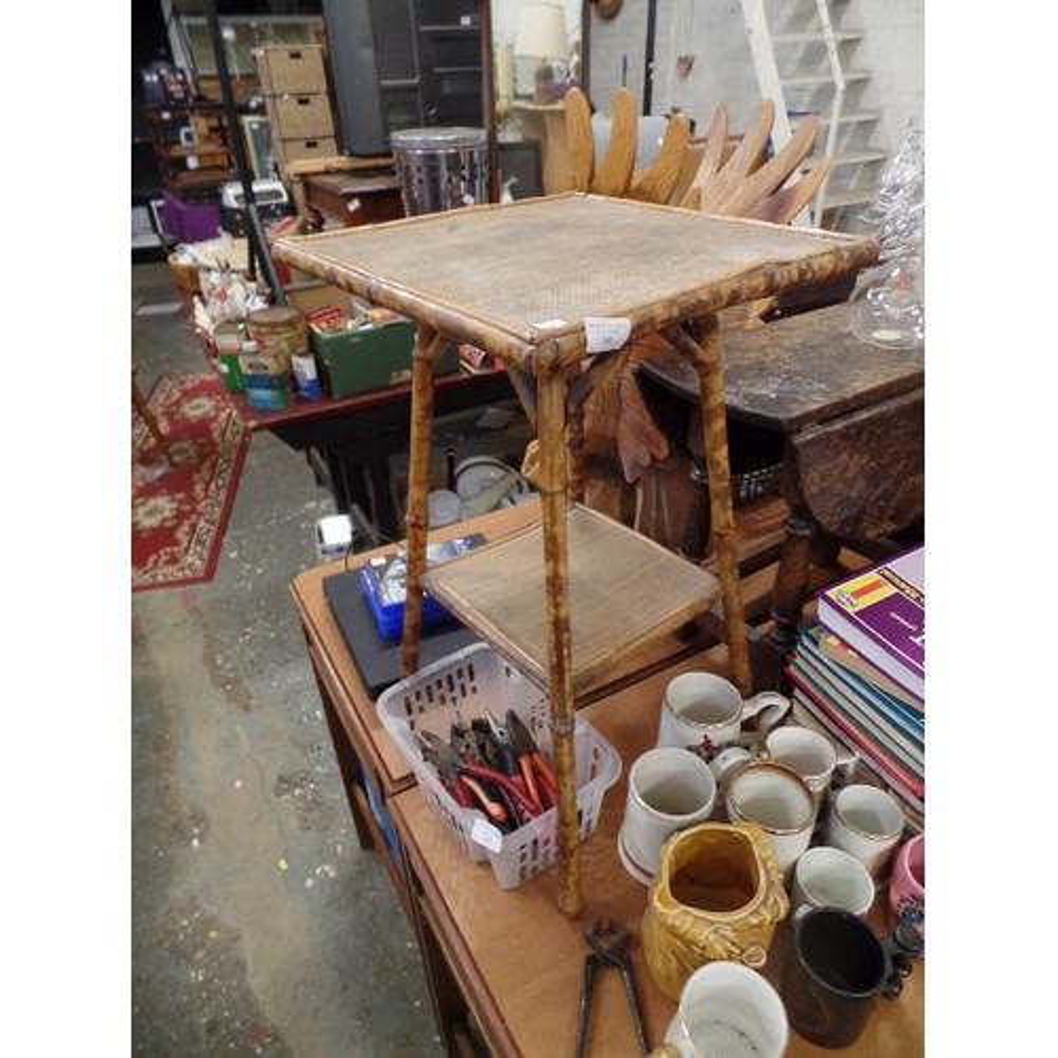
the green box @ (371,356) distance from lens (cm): 206.5
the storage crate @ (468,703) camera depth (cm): 123.3
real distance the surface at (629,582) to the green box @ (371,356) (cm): 117.2
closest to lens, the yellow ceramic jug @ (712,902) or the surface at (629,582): yellow ceramic jug @ (712,902)
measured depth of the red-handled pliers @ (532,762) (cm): 108.5
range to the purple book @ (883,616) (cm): 101.0
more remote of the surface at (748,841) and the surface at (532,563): surface at (532,563)
